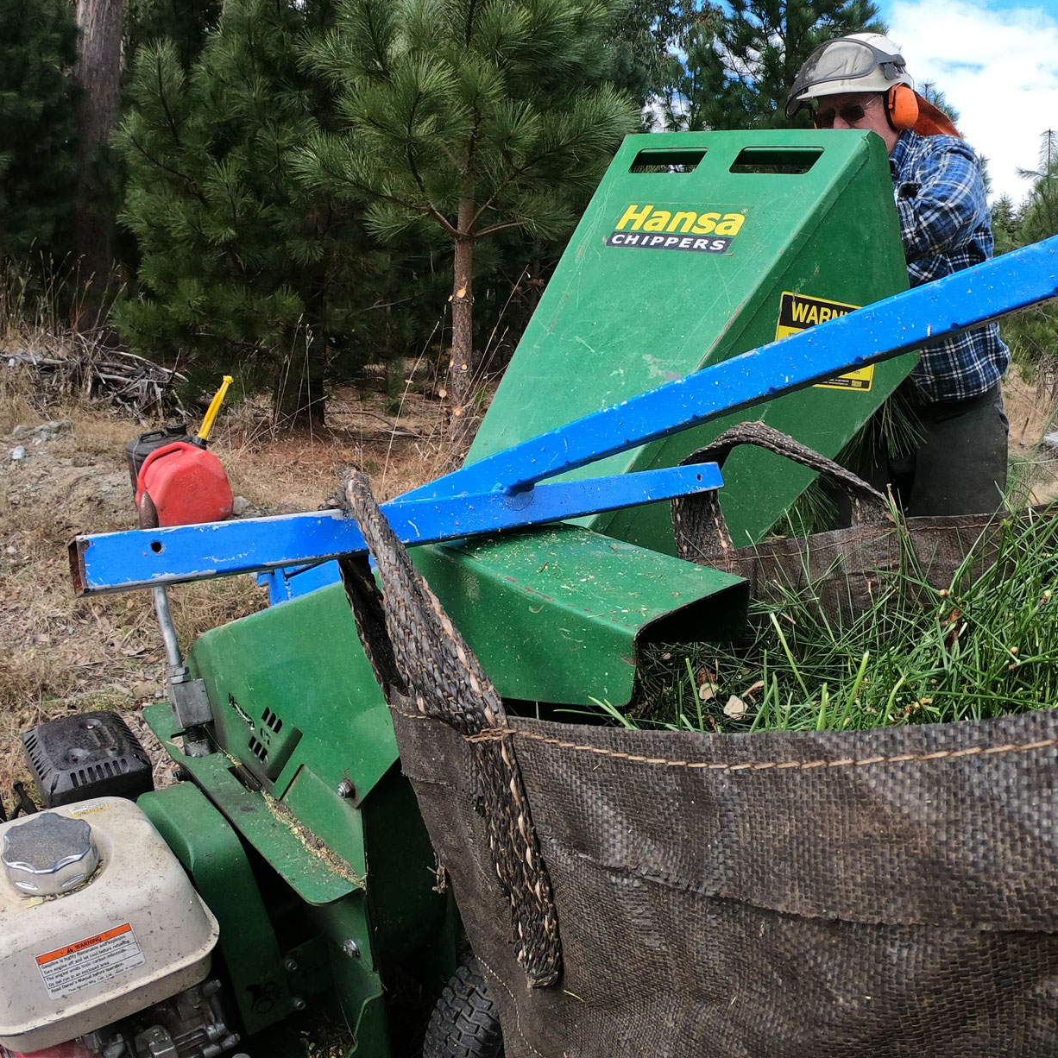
- the green machine housing at 711,304 width, estimated (m): 0.52
- 3D dist the green machine housing at 711,304 to the blue metal frame bar at 1001,286 (m): 0.92
